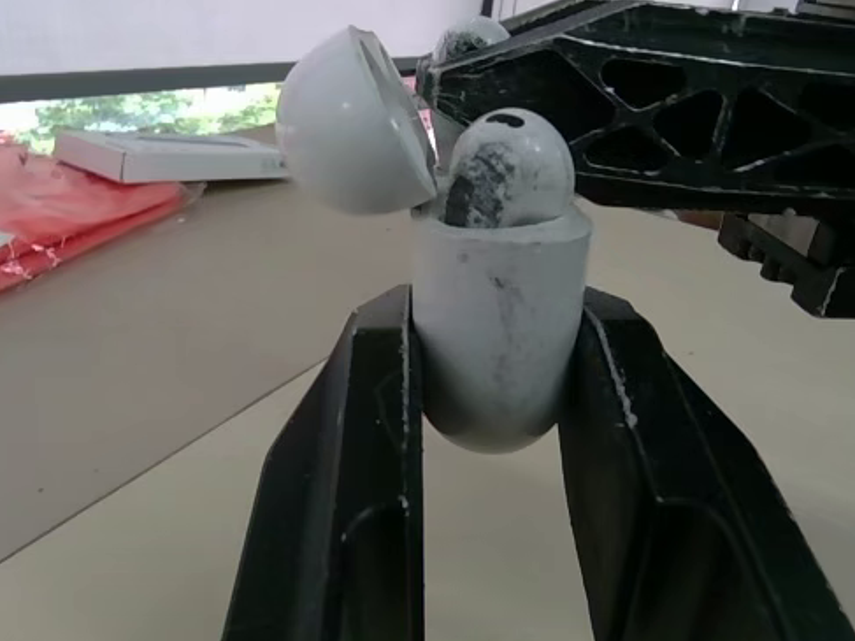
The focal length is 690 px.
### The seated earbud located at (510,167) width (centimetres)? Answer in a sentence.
In reality, the seated earbud located at (510,167) is 1.3 cm wide.

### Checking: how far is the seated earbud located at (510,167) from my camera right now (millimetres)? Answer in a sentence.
The camera sees the seated earbud located at (510,167) at a depth of 71 mm.

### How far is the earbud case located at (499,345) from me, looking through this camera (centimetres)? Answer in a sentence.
In camera coordinates, the earbud case located at (499,345) has a depth of 7.4 cm.

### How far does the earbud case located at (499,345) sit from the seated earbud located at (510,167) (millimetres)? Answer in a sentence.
The Euclidean distance from the seated earbud located at (510,167) to the earbud case located at (499,345) measures 19 mm.

